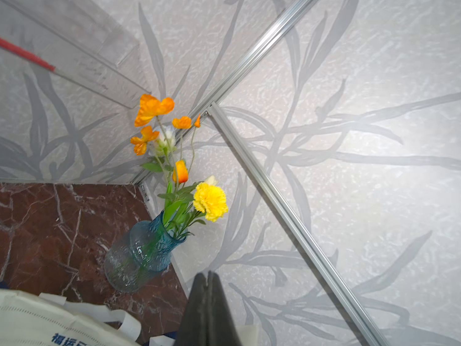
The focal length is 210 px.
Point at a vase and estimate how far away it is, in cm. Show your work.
Pixel: (138, 256)
Edges: (109, 283), (167, 231)
Size in the image = √((167 − 109)² + (283 − 231)²) = 78 px
Physical size ≈ 17.9 cm
Distance from the camera = focal length × physical size ÷ size in the image = 210 × 17.9 ÷ 78 = 48.2 cm
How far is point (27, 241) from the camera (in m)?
0.419
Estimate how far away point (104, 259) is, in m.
0.514
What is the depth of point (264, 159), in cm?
59.9
